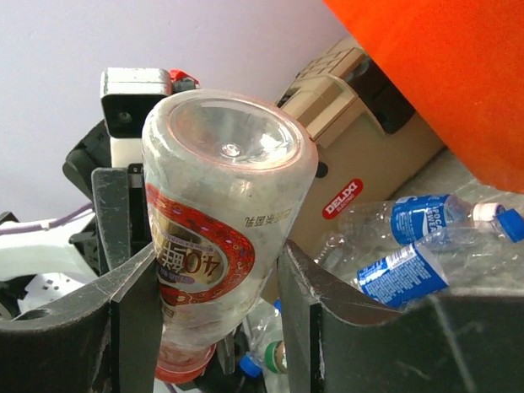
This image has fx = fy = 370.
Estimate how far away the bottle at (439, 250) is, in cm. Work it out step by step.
Actual size ≈ 6.0 cm
Endpoints: (433, 232), (451, 284)
Size in pixels = √((451 − 433)² + (284 − 232)²) = 55 px
Distance = focal length × actual size ÷ size in pixels = 370 × 6.0 ÷ 55 = 40.4 cm
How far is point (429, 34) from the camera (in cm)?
31.7
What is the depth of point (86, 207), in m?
0.426
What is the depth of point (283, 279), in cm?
12.9
